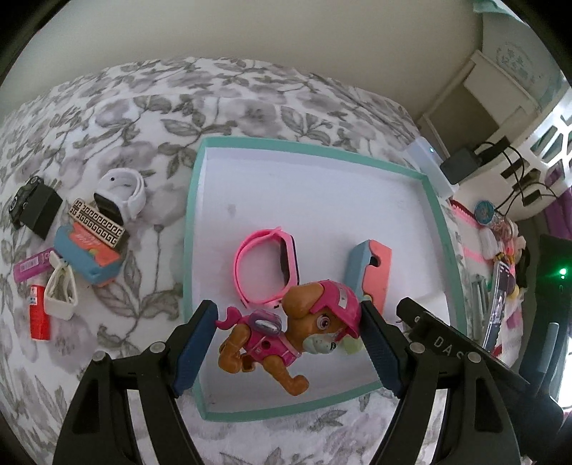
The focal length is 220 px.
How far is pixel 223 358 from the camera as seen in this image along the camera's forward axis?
0.099 meters

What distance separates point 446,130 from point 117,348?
0.753m

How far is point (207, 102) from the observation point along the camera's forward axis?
0.221m

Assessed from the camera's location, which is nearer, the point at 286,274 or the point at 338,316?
the point at 338,316

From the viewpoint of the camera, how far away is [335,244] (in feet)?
0.671

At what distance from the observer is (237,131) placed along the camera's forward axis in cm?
22.8

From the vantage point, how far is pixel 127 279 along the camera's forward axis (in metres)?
0.148

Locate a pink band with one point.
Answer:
[266,267]

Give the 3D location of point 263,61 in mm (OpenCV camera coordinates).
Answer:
(-42, -353, 310)

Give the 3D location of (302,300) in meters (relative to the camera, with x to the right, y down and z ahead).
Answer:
(0.008, 0.025, 0.099)

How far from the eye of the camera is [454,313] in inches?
8.13

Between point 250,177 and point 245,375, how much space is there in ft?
0.576

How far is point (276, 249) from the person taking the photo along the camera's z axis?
18.6 cm

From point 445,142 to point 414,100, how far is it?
137mm

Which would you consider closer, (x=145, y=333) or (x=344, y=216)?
(x=145, y=333)

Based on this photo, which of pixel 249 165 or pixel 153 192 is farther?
pixel 249 165

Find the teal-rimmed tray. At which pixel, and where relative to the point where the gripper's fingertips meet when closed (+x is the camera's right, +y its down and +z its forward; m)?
(315, 148), offset (0.031, -0.135, 0.080)

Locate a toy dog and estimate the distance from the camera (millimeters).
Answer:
(286, 336), 103 millimeters

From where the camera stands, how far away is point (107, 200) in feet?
0.444

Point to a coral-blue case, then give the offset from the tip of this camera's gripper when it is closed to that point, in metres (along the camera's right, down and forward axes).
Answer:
(372, 267), offset (0.077, -0.016, 0.052)

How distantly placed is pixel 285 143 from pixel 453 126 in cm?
55.4
